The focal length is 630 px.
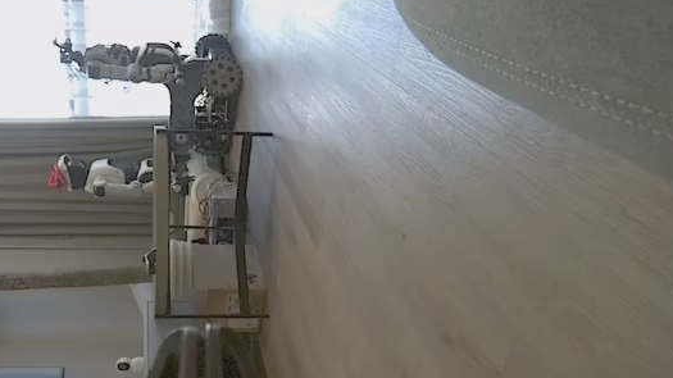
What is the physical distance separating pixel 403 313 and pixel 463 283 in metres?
0.244

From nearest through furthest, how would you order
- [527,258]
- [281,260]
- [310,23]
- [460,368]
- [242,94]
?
[527,258]
[460,368]
[310,23]
[281,260]
[242,94]

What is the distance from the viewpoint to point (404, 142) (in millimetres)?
1249

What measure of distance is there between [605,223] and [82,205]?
3450 mm

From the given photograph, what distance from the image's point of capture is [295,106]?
6.860 feet

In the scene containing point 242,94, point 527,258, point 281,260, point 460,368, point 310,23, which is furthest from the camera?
point 242,94

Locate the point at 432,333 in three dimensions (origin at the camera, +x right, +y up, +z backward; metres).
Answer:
(0.157, -0.246, -1.116)

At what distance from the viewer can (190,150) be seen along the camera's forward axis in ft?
11.666

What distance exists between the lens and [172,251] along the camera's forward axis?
2506 millimetres

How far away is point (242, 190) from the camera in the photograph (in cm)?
251.1

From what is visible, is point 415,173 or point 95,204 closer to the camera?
point 415,173

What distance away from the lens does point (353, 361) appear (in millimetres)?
1532

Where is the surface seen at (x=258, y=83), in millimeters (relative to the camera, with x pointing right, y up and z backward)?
(-339, 450, -2770)

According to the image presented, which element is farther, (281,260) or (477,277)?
(281,260)

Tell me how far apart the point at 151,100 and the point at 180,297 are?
1.692m

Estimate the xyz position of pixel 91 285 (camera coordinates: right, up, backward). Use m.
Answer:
(-1.195, -0.471, -2.957)

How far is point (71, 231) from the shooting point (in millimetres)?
3696

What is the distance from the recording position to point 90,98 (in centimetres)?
368.2

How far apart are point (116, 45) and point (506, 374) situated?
286.7 centimetres

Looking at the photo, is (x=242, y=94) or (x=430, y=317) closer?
(x=430, y=317)

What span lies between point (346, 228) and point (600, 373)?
88.6 cm

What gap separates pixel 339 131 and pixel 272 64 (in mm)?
934

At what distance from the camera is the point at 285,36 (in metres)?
2.245
